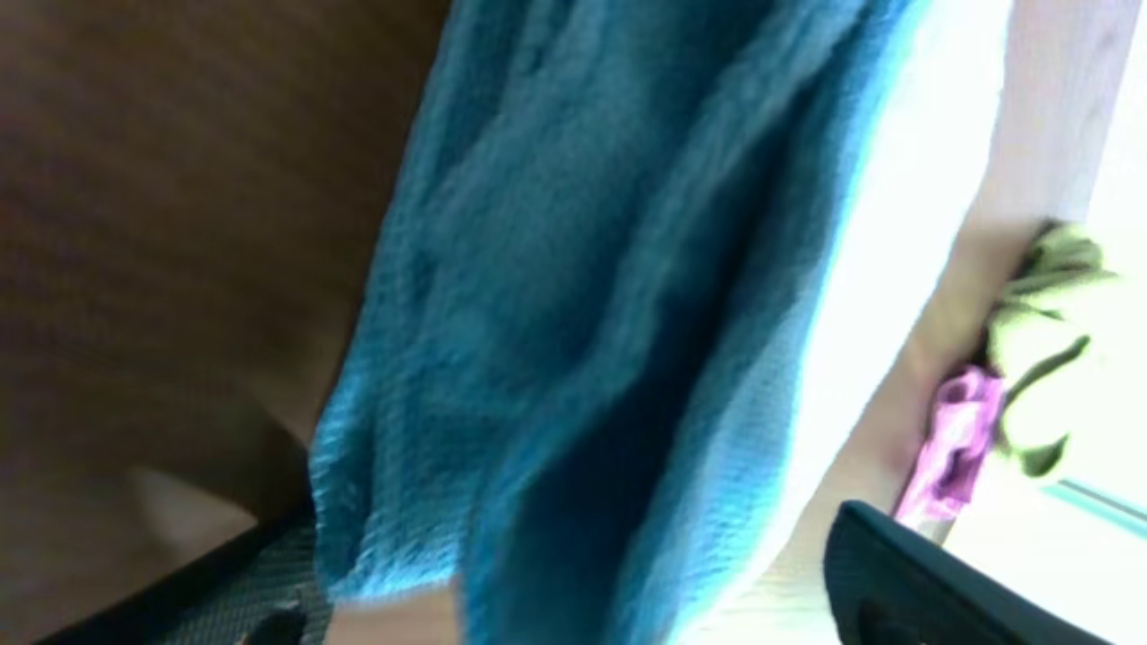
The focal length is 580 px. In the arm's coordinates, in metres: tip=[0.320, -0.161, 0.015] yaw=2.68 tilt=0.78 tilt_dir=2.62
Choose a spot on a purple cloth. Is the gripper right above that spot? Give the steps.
Purple cloth: at (970, 395)
Where the gripper would land: (464, 441)
Offset right in the image: about 0.410 m
Offset up in the image: about -0.173 m, ignoring height (the point only appears above the landing spot because of the viewpoint)
Image right, in the arm's axes = (cos(yaw), sin(yaw)) = (cos(2.68), sin(2.68)) = (-0.895, 0.445)
Image up, in the arm's axes = (-sin(yaw), cos(yaw)) = (-0.445, -0.895)
Move = offset right * image right + offset up * image up = 0.410 * (-0.895, 0.445) + (-0.173) * (-0.445, -0.895) = (-0.290, 0.337) m
Goal = tip + move = (0.320, -0.161) + (-0.290, 0.337) = (0.030, 0.176) m
Distance to move = sqrt((-0.290)^2 + 0.337^2) = 0.445 m
Lined up (within 0.02 m)? 0.445 >= 0.02, so no
